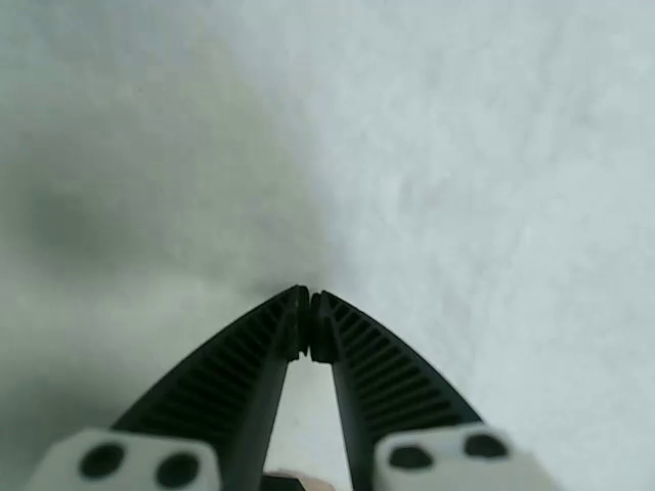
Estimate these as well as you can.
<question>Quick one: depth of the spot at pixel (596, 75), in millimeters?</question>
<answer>I'd say 112 millimeters.</answer>
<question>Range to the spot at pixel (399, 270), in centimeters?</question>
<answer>About 13.4 centimeters from the camera.</answer>
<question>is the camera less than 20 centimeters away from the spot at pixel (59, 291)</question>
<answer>yes</answer>
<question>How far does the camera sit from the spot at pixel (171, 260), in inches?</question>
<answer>I'd say 5.2 inches.</answer>
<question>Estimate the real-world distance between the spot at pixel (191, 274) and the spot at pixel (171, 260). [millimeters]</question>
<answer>Around 7 millimeters.</answer>
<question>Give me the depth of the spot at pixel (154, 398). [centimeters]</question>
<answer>About 8.8 centimeters from the camera.</answer>
